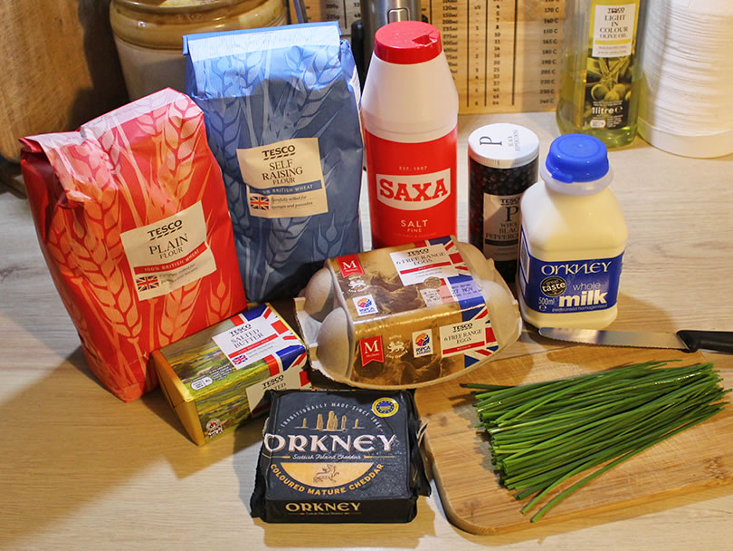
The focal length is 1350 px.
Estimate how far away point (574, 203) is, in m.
0.934
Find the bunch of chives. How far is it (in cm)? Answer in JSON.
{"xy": [588, 421], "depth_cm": 90.7}
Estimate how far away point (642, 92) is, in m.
1.179
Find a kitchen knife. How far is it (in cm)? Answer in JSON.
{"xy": [693, 341], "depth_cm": 96.1}
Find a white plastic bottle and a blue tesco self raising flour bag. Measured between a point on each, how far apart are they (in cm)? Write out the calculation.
White plastic bottle: pixel (411, 136), depth ≈ 94.9 cm
Blue tesco self raising flour bag: pixel (281, 147), depth ≈ 94.5 cm
Difference in the image plane ≈ 9.1 cm
Depth difference = 94.9 - 94.5 = 0.4 cm
Straight-line distance = √(difference in the image plane² + depth difference²) = √(9.1² + 0.4²) = 9.1 cm
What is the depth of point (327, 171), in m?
0.966
